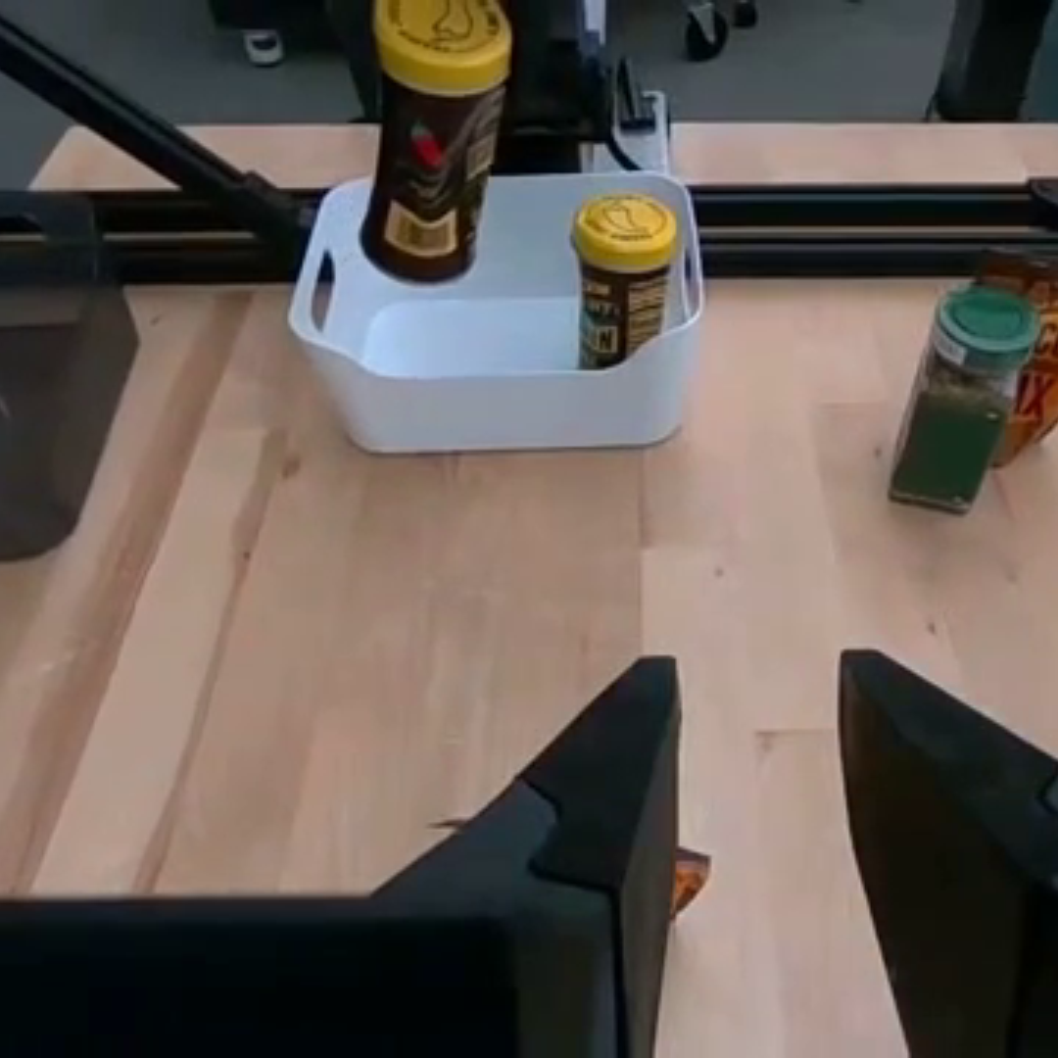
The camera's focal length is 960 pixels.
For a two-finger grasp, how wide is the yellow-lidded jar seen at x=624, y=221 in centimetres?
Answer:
4.0 centimetres
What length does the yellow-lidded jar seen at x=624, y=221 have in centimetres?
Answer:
7.6 centimetres
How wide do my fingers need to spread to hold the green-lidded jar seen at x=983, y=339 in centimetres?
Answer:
4.4 centimetres
